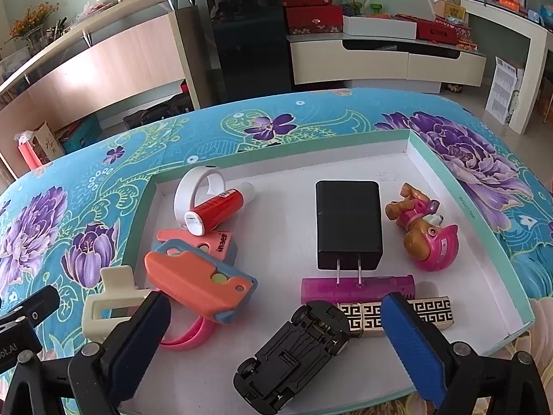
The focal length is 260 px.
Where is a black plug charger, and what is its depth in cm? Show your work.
Pixel: (349, 207)
Edges: (348, 180), (350, 269)
Span in the image = √((350 − 348)² + (269 − 180)²) = 89 px
Real span ≈ 5.6 cm
Distance = focal length × real span ÷ span in the image = 260 × 5.6 ÷ 89 = 16.4 cm
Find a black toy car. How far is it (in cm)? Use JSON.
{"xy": [318, 330], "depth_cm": 13.6}
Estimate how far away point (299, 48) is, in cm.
103.3
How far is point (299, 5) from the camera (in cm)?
100.9
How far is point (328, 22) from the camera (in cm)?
106.9
